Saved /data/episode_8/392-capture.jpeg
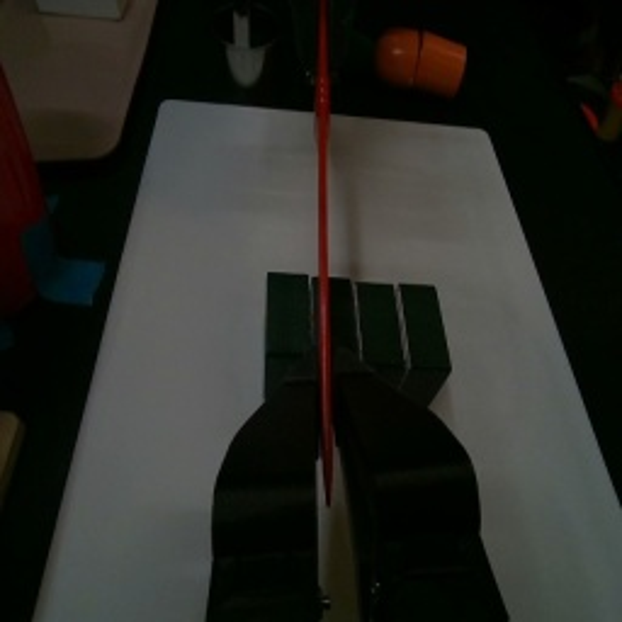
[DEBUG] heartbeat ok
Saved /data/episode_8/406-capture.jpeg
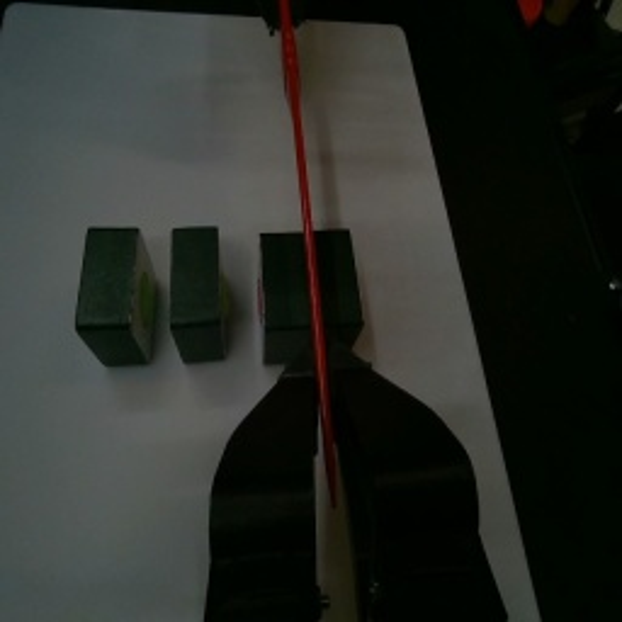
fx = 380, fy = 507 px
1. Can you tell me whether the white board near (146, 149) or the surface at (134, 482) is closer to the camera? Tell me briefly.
The surface at (134, 482) is closer to the camera.
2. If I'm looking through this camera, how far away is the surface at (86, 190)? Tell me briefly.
About 198 millimeters from the camera.
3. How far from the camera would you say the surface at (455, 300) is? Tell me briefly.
About 209 millimeters from the camera.
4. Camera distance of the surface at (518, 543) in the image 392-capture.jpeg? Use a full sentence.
The camera is 184 millimeters from the surface at (518, 543) in the image 392-capture.jpeg.
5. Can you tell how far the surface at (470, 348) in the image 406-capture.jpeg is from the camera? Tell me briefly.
203 millimeters, roughly.
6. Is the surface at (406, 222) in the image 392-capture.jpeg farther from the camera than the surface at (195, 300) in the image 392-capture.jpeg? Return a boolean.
True
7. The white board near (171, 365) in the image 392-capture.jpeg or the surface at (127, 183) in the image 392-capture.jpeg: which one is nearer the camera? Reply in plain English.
The white board near (171, 365) in the image 392-capture.jpeg, by the look of it.
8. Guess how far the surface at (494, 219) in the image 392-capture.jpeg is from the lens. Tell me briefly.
Around 276 millimeters.
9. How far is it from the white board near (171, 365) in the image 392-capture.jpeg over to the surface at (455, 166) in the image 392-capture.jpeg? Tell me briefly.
My estimate is 235 millimeters.
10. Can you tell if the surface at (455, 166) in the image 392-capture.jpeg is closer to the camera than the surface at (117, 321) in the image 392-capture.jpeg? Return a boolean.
False
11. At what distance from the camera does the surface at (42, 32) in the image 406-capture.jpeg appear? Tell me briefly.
About 222 millimeters from the camera.
